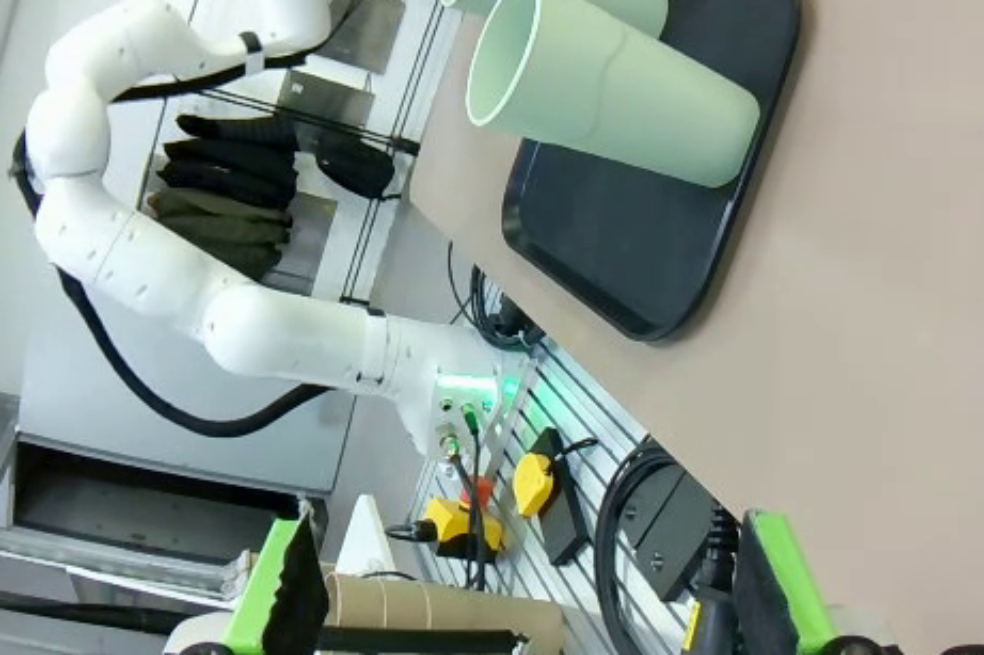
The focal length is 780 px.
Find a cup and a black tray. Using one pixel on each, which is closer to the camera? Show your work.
Cup: pixel (570, 75), depth ~ 37.5 cm
Black tray: pixel (630, 240), depth ~ 54.7 cm
Compare the depths: 37.5 < 54.7
Closer to the camera: cup
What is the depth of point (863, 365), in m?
0.338
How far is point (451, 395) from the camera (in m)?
0.978
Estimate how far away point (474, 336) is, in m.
1.020
